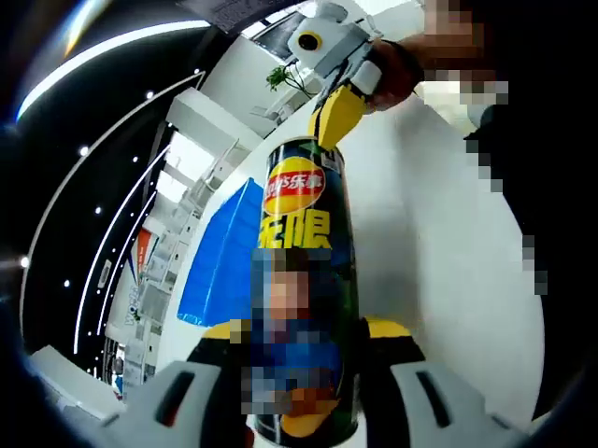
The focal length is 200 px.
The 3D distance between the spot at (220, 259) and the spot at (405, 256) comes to 0.2 m.
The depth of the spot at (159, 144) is 3.9 m.
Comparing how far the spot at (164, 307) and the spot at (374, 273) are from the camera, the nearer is the spot at (374, 273).
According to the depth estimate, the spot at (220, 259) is 0.2 m from the camera.
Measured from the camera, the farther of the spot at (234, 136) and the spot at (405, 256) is the spot at (234, 136).
